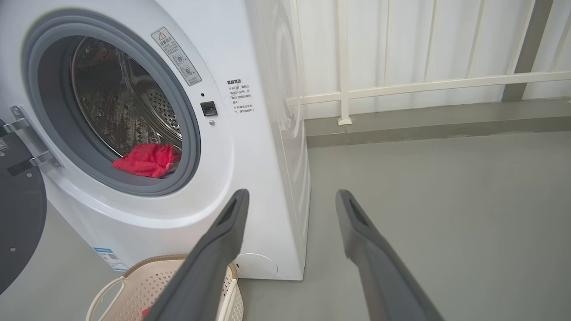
Does the white railing at [403, 88] lie beyond 3m of the camera?
No
What's the camera depth reading for the spot at [251, 295]?
Its depth is about 0.565m.
Distance of the spot at [196, 117] from camera < 0.2m?
No
